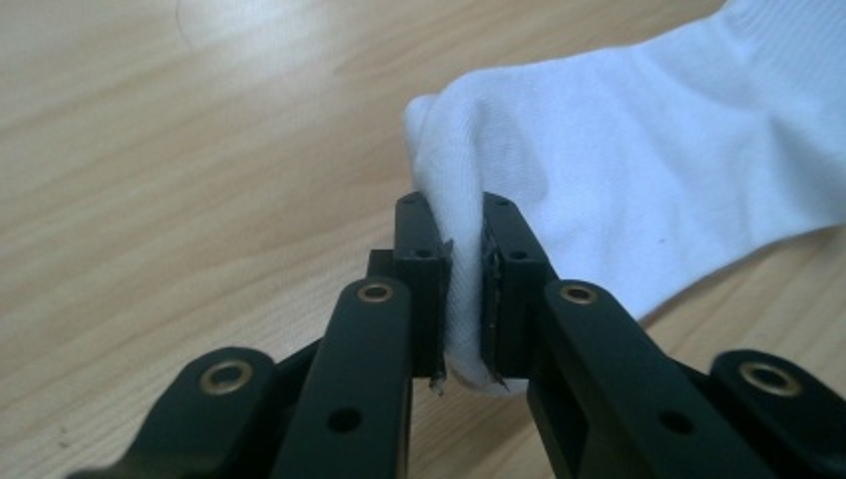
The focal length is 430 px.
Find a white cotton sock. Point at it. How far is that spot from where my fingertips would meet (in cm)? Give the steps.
Where the fingertips would meet: pixel (461, 247), depth ~ 11.2 cm
White cotton sock: pixel (659, 144), depth ~ 14.8 cm
Forward = object depth - fingertip depth = 14.8 - 11.2 = 3.6 cm
Right of the fingertips ~ 7.1 cm
Down from the fingertips ~ -3.5 cm
Straight-line distance = sqrt(forward**2 + right**2 + down**2) = sqrt(3.6**2 + 7.1**2 + (-3.5)**2) = 8.7 cm
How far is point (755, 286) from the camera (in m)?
0.155
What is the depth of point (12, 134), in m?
0.169
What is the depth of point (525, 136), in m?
0.127
